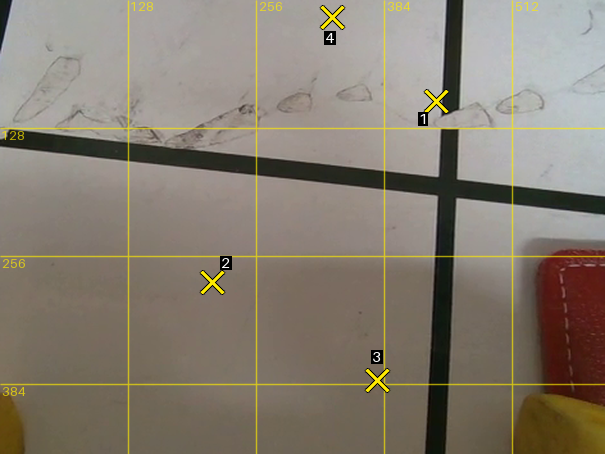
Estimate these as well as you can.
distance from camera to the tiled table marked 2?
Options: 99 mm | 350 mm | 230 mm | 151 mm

99 mm

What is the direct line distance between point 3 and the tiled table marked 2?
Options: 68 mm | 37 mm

37 mm

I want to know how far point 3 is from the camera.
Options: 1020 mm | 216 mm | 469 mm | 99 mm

99 mm

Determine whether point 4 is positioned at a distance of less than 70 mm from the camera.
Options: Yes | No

No

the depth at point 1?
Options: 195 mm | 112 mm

112 mm

